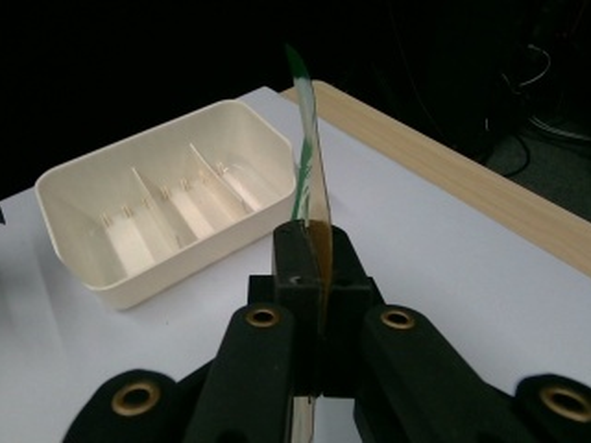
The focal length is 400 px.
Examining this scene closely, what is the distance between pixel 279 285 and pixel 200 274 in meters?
0.344

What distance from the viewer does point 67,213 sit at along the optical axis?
1.319 feet

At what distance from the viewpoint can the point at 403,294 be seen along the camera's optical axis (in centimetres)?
37.5

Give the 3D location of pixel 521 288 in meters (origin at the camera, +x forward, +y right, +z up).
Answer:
(0.372, 0.200, -0.060)

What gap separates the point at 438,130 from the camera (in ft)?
4.945

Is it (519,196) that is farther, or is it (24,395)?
(519,196)

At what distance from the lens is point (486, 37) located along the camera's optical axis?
4.005 ft

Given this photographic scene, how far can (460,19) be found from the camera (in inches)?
48.80

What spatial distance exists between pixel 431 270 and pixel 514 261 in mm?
78

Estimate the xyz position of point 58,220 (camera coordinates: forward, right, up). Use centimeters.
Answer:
(36.9, -22.9, 0.1)

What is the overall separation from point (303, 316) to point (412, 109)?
1579 mm

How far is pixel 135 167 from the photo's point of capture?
43.5 centimetres

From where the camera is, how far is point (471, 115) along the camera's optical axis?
139.4 centimetres

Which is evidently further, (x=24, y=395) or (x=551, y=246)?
(x=551, y=246)

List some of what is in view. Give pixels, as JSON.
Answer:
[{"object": "pouch", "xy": [305, 174]}]

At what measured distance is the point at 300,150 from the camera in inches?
21.05

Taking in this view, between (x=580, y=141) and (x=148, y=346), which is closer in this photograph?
(x=148, y=346)

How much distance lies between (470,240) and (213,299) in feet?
0.853
